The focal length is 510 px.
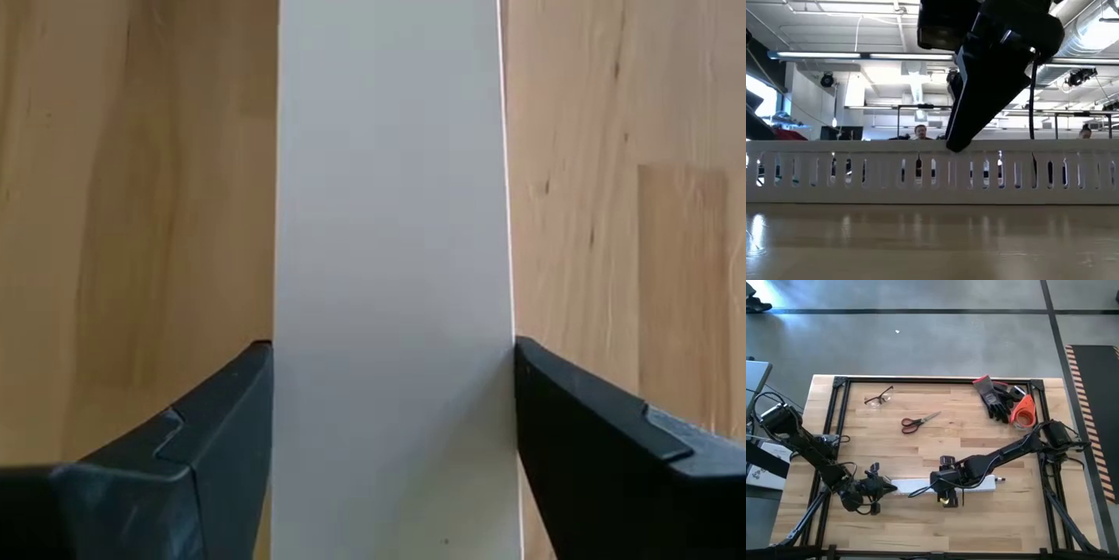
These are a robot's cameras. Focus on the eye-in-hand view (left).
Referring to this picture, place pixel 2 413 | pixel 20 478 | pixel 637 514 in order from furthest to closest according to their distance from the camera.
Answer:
pixel 2 413 > pixel 637 514 > pixel 20 478

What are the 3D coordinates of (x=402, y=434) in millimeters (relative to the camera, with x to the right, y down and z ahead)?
(5, 28, 92)

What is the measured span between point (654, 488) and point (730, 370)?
0.117 meters

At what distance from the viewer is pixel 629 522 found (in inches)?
2.64

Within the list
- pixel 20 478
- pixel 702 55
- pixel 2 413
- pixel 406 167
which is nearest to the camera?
pixel 20 478

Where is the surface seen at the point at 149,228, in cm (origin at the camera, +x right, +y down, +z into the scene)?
(-6.6, -1.5, 14.6)

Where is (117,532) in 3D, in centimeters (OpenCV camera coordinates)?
(-2.2, 2.1, 4.1)

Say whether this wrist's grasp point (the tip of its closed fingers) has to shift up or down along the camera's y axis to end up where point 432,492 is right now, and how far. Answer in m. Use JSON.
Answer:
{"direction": "down", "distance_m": 0.019}

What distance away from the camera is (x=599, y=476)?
73 millimetres

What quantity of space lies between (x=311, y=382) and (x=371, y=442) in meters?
0.016

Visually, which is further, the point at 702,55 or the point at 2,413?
the point at 702,55

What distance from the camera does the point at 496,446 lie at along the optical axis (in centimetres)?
9.3

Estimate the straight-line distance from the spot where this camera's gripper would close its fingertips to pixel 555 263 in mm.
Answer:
70

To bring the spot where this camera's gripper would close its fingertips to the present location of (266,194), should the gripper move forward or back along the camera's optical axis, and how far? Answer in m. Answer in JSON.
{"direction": "forward", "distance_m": 0.039}

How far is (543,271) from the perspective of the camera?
15.3 cm

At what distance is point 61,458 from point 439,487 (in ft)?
0.373

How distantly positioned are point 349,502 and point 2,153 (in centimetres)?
14.3

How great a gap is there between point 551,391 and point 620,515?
0.022 m

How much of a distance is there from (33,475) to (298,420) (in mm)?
59

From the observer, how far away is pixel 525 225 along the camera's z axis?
0.153 meters

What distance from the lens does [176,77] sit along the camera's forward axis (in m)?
0.150

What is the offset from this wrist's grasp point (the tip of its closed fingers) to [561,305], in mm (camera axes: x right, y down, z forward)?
(51, -11, 43)

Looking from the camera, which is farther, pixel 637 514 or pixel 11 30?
pixel 11 30

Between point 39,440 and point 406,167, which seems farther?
point 39,440

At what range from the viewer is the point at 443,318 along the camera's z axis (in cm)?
9.7

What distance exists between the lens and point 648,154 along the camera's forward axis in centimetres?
15.7

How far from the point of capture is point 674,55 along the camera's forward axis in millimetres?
160
